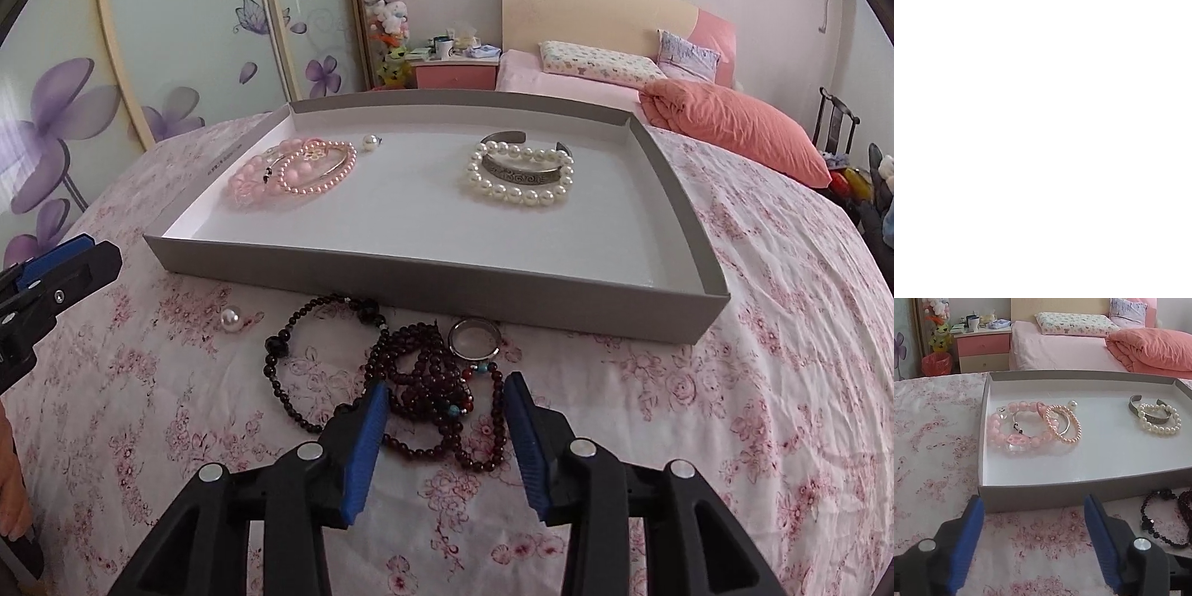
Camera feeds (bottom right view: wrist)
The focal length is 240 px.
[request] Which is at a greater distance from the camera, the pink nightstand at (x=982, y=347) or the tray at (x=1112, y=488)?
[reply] The pink nightstand
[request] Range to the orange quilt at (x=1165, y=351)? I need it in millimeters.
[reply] ~1048 millimeters
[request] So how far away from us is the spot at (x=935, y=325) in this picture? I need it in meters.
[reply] ~1.682 meters
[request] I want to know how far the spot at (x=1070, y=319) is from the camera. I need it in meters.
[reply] ~1.709 meters
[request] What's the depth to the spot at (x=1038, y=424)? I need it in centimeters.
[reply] ~28.0 centimeters
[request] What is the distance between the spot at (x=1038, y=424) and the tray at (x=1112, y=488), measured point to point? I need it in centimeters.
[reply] ~13.0 centimeters
